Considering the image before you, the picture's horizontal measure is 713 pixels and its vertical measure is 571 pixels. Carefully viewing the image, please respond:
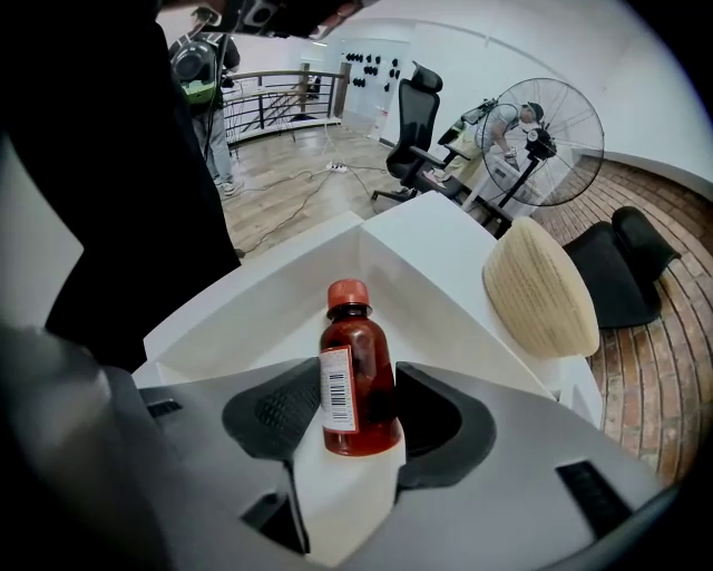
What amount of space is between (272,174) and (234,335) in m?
2.00

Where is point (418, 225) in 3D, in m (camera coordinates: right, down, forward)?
(0.093, -0.088, 0.246)

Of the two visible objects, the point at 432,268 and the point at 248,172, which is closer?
the point at 432,268

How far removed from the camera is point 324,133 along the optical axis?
234.8 cm

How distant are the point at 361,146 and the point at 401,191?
4.394ft

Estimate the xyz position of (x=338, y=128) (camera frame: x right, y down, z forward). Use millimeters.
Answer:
(-392, -2999, 2594)

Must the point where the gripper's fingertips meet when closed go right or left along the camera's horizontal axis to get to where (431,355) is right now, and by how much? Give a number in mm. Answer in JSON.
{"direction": "right", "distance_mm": 73}

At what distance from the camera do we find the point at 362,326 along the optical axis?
0.318ft

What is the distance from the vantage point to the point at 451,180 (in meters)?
1.10

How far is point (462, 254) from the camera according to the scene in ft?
0.77

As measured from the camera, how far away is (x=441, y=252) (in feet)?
0.74

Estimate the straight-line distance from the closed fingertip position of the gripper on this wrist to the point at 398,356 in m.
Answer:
0.05

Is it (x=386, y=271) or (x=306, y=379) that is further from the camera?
(x=386, y=271)

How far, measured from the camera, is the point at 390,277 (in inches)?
5.40

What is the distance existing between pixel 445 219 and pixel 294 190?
1544mm

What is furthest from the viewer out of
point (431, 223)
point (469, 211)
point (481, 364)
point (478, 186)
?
point (469, 211)

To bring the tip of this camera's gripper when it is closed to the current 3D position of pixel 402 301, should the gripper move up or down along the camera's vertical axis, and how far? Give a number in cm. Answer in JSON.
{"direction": "up", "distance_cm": 3.7}

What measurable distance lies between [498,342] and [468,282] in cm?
13.0

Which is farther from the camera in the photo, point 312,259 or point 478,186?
point 478,186

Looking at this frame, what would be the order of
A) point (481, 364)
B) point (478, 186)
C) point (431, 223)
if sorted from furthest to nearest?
point (478, 186) → point (431, 223) → point (481, 364)

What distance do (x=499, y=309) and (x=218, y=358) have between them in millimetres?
303

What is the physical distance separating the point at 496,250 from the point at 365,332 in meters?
0.24

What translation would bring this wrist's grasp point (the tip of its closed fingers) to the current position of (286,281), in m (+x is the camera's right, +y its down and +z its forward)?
(-0.042, -0.054, 0.003)

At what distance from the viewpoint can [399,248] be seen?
8.35 inches

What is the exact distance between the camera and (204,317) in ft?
0.25

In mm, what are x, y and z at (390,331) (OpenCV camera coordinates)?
(29, 45, 148)

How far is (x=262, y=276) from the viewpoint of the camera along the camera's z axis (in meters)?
0.10
